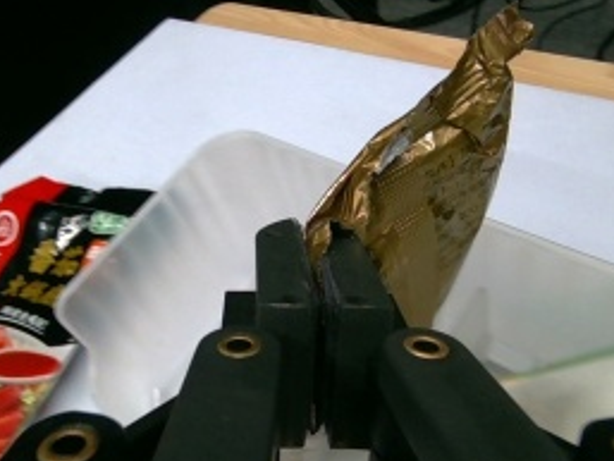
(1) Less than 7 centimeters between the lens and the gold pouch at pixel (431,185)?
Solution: No
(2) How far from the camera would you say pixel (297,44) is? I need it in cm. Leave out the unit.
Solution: 45.2
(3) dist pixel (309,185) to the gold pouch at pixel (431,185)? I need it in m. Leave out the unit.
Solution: 0.138
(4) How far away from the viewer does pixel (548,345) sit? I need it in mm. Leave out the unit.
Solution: 210
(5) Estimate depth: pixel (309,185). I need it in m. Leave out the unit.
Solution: 0.248
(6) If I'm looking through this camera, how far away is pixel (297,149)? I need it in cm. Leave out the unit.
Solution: 23.7
